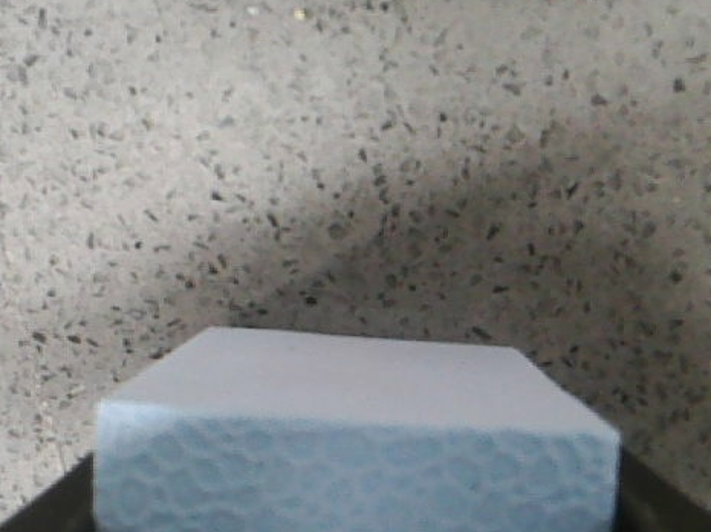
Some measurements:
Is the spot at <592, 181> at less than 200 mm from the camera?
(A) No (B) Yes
B
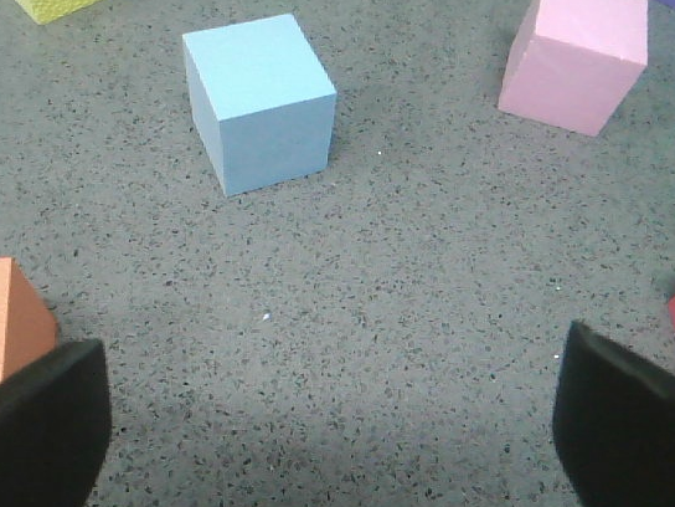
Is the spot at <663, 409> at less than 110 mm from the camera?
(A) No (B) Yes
B
